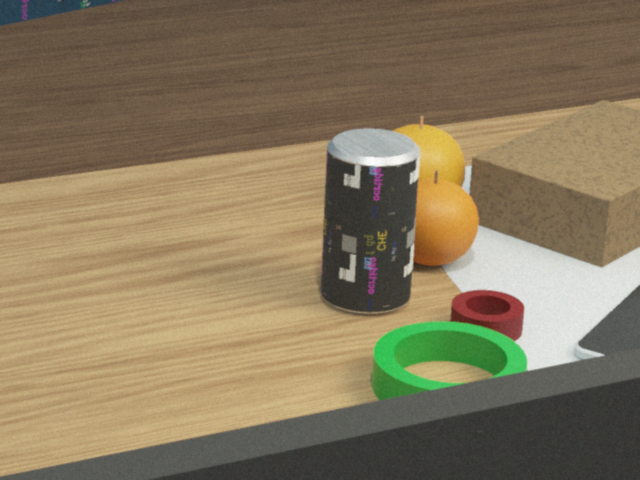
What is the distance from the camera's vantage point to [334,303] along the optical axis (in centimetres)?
135.5

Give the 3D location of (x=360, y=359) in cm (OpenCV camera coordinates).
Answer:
(2.8, 8.2, 129.1)

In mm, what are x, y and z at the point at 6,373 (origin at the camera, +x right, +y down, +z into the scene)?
(-208, 89, 1252)

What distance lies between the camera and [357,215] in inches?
51.94

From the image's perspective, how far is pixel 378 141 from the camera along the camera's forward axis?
1.334 m

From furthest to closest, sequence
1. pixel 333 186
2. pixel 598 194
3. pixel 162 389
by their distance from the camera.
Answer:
pixel 598 194 → pixel 333 186 → pixel 162 389

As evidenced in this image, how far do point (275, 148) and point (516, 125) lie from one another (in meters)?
0.235

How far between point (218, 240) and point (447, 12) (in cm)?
288.9

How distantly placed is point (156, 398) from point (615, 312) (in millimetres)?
347

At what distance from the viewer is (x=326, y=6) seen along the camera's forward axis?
428.9 cm

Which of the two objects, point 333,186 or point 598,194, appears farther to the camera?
point 598,194

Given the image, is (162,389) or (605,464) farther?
(162,389)

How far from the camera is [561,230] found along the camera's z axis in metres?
1.459

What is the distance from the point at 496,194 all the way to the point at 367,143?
0.195 metres

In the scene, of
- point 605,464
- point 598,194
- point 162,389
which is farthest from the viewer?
point 598,194

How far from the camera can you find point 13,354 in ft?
4.190

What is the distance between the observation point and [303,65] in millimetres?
3895

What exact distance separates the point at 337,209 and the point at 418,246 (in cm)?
10.4

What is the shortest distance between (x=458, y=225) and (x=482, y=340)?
0.149 metres

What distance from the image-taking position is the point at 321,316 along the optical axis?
1350 mm

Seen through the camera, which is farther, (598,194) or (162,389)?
(598,194)

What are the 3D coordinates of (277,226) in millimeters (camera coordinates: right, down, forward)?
(-34, -11, 1496)

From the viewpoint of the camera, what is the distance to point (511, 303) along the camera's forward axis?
1337mm
